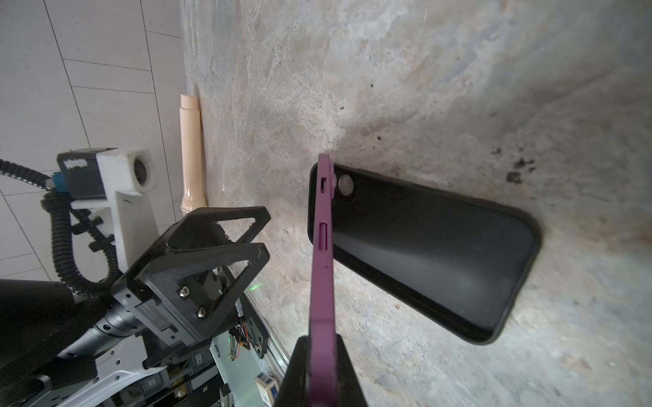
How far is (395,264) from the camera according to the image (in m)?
0.166

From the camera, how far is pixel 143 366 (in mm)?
313

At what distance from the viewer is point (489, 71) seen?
0.343 ft

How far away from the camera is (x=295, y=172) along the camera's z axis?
23.4 centimetres

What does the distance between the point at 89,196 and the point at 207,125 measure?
274 millimetres

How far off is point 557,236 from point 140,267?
0.255 metres

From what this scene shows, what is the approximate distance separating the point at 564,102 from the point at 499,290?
0.276 ft

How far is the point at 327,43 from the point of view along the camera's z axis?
170 mm

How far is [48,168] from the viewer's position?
42.8 cm

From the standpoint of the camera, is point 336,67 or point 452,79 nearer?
point 452,79

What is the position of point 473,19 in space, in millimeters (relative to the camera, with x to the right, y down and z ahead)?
(73, -86, 105)

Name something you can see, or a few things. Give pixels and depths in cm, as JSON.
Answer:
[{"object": "black phone case", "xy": [423, 254], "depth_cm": 14.8}]

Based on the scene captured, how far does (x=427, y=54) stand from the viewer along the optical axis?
0.122 meters

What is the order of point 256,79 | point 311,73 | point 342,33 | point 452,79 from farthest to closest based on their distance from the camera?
1. point 256,79
2. point 311,73
3. point 342,33
4. point 452,79

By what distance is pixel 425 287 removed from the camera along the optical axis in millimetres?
153

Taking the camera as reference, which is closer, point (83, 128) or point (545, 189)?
point (545, 189)

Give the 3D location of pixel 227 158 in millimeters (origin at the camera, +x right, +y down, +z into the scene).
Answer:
(-137, -90, 361)

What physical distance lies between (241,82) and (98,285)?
0.242 meters
